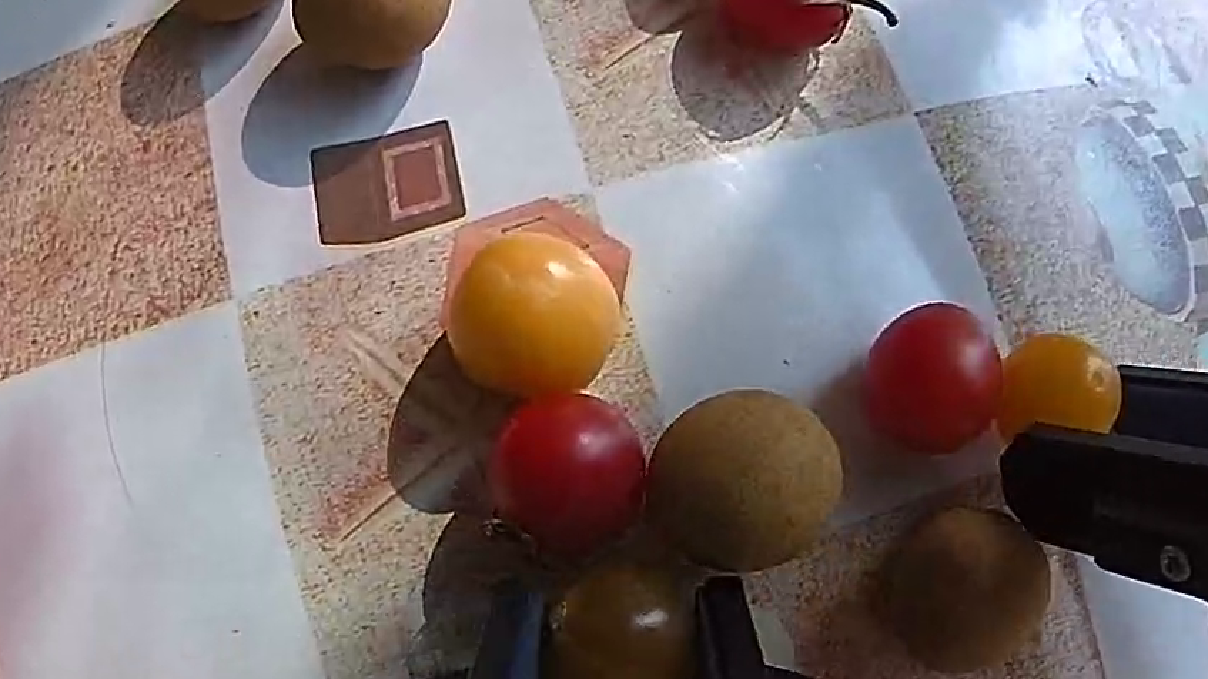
1. If the camera had to dodge the small red tomato at (933, 365), which way should it dodge, right or left?
left
2. Suppose the camera were aimed squarely at the small red tomato at (933, 365). Which way, right or left, should it pan to center the yellow tomato at (536, 308)?
left
